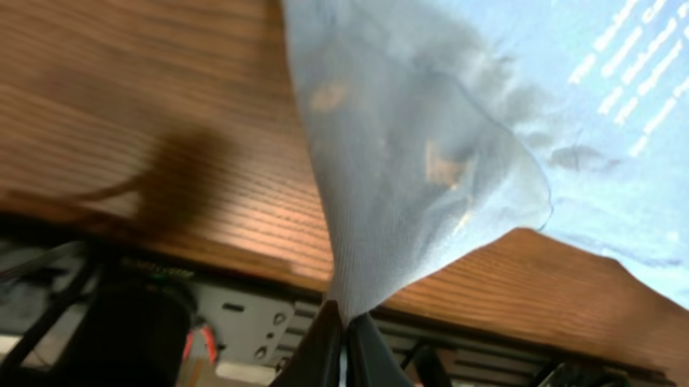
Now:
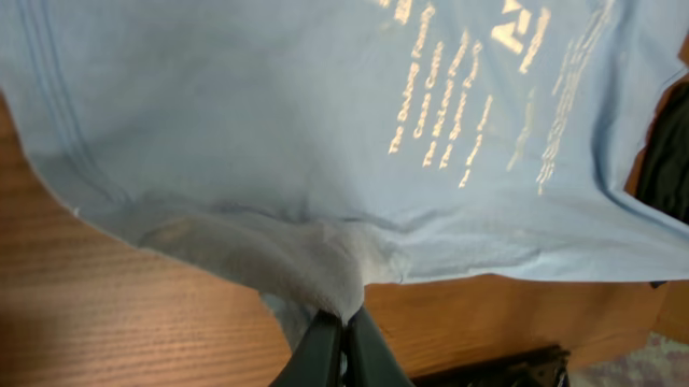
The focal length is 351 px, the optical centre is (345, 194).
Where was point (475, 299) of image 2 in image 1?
[597, 286]
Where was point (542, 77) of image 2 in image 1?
out of view
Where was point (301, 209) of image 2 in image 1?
[480, 134]
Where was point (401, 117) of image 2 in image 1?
[608, 70]
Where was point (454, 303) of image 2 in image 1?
[576, 281]
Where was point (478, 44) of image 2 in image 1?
out of view
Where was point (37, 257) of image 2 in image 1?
[276, 105]
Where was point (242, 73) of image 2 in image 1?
out of view
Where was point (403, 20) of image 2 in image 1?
out of view
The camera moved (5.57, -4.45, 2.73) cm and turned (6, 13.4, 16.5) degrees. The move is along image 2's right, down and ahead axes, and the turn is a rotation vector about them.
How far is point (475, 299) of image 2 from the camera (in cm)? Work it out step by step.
Match in image 1: (597, 286)
Lens distortion: small
With the camera's turn undone = (597, 286) rotated by (-6, -13.4, -16.5) degrees = (511, 254)
Disparity in y = 254 - 299 = -45 px
Pixels from centre = 254 - 194 = 60 px
Depth = (focal length * move down - pixels from centre * move ahead) / disparity = (351 * (-4.45) - 60 * 2.73) / (-45) = (-1561.95 - 163.8) / (-45) = -1725.75 / (-45) = 38.4 cm
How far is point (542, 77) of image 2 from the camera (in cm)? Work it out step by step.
Match in image 1: out of view, so can't triangulate
Estimated depth ≈ 33.6 cm
